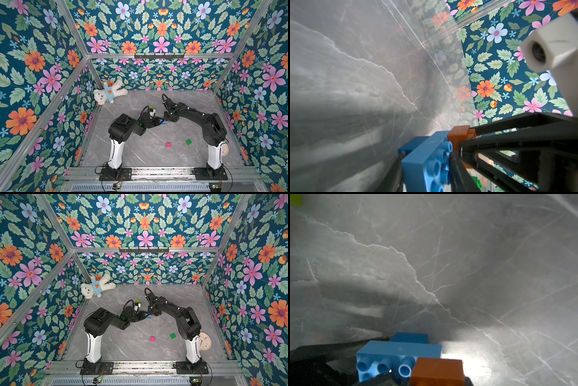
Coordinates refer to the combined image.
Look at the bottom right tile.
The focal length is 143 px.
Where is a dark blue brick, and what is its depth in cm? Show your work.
Pixel: (411, 337)
Edge pixels: (392, 336), (427, 339)
Apparent size = sqrt((427 - 392)^2 + (339 - 336)^2) = 35 px
Physical size: about 3.4 cm
Depth = focal length * physical size / apparent size = 143 * 3.4 / 35 = 13.9 cm
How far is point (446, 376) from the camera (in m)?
0.081
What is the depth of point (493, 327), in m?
0.125
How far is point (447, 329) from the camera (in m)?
0.131
